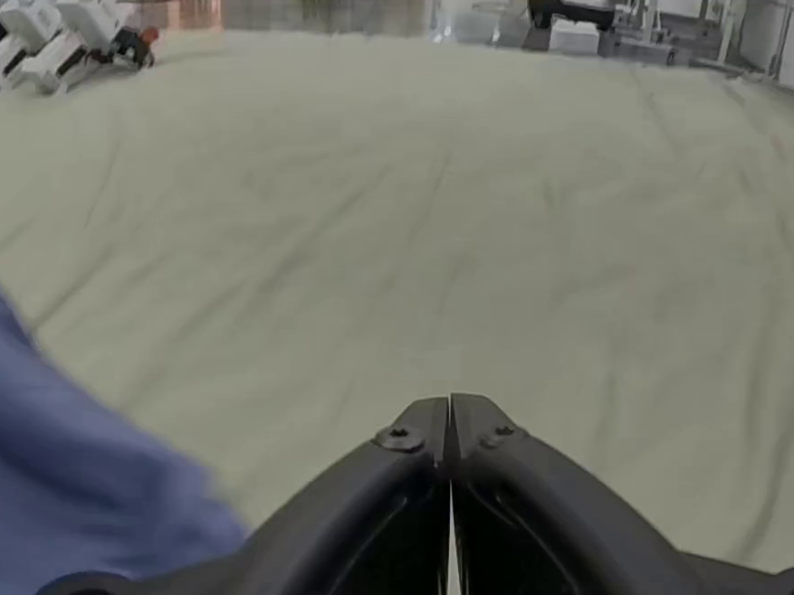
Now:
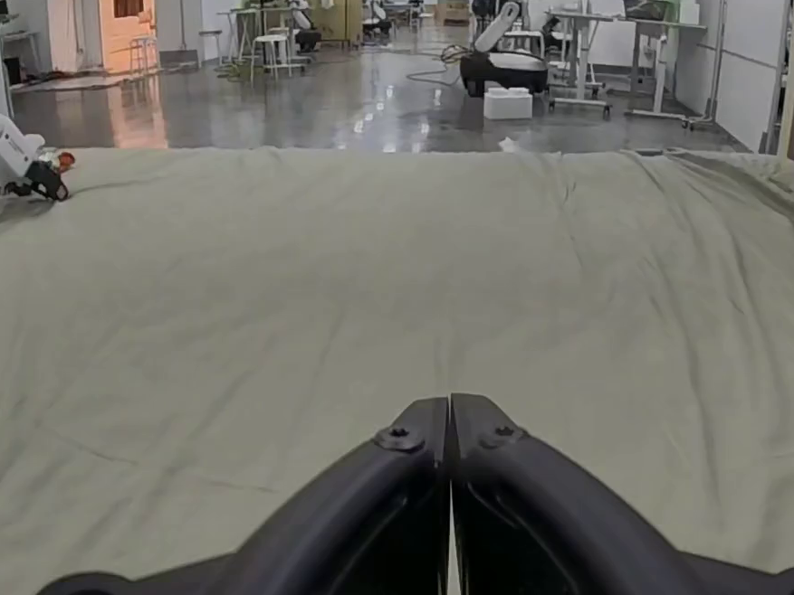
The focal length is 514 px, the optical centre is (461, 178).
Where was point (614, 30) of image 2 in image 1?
out of view
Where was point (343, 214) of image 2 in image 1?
[437, 86]
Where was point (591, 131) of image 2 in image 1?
[654, 74]
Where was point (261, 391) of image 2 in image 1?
[373, 208]
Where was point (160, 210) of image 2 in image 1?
[252, 74]
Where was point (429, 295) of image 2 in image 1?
[530, 149]
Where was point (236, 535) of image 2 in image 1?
[353, 323]
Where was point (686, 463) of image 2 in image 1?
[782, 302]
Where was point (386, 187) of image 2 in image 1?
[476, 71]
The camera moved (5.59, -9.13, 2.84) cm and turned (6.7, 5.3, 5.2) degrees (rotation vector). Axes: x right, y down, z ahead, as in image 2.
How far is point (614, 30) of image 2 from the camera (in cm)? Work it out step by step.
In image 1: out of view, so can't triangulate
Estimated depth ≈ 483.1 cm
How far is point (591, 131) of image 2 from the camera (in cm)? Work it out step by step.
In image 1: (654, 74)
Lens distortion: too large to triangulate
Estimated depth ≈ 326.1 cm
